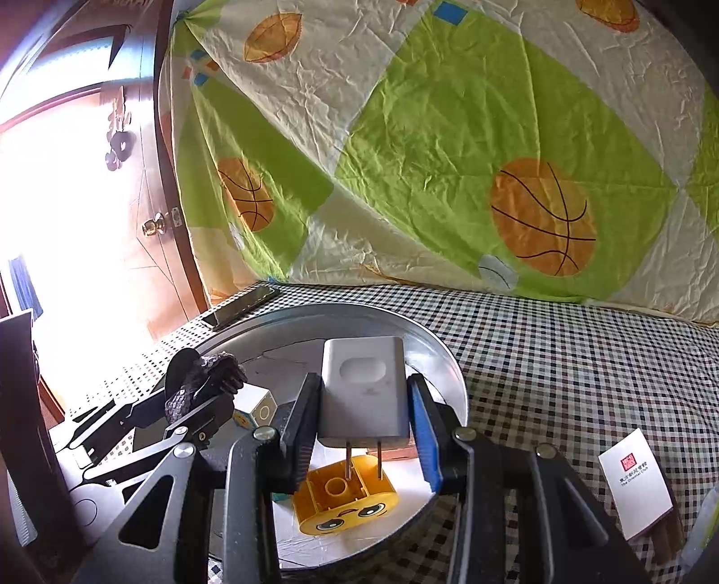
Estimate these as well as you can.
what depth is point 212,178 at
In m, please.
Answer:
0.491 m
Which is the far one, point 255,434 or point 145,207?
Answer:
point 145,207
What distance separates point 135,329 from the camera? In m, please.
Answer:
1.152 m
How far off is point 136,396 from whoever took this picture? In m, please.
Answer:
0.275 m
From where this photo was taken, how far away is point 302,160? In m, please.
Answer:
0.410 m
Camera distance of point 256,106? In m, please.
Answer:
0.384 m
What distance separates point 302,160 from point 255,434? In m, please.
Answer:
0.449 m
